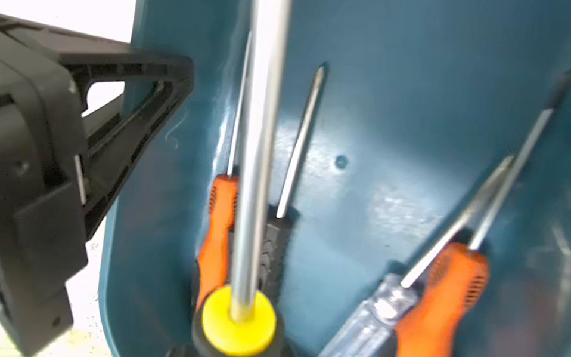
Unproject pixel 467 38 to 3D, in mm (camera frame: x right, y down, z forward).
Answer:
(71, -53, 171)

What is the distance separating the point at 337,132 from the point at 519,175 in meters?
0.072

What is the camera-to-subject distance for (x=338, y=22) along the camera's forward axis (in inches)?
7.16

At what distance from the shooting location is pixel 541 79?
0.540 feet

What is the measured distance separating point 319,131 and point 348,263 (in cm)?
6.0

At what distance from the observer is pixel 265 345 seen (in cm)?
7.9

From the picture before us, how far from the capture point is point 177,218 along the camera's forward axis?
21.5 centimetres

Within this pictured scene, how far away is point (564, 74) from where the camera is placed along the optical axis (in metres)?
0.160

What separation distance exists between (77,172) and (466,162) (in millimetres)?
153

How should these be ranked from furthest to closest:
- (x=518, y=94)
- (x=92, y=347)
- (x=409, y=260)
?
(x=92, y=347) > (x=409, y=260) > (x=518, y=94)

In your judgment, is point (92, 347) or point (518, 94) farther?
point (92, 347)

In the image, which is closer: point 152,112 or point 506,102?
point 152,112

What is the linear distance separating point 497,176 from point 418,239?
1.55 inches

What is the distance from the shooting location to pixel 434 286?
183 mm

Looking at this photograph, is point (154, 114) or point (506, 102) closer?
point (154, 114)

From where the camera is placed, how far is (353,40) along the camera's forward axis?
0.182 meters

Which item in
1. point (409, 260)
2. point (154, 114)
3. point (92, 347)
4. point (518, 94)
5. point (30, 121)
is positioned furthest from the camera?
point (92, 347)

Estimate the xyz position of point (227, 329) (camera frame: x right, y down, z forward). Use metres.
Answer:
(-0.012, 0.026, 0.078)

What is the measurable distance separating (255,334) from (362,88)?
13.3 cm

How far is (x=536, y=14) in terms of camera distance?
0.160 meters

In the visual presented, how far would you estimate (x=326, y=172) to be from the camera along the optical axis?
0.653 ft

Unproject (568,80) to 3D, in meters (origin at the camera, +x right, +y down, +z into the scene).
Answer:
(0.099, -0.034, 0.159)

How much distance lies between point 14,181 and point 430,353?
0.549ft
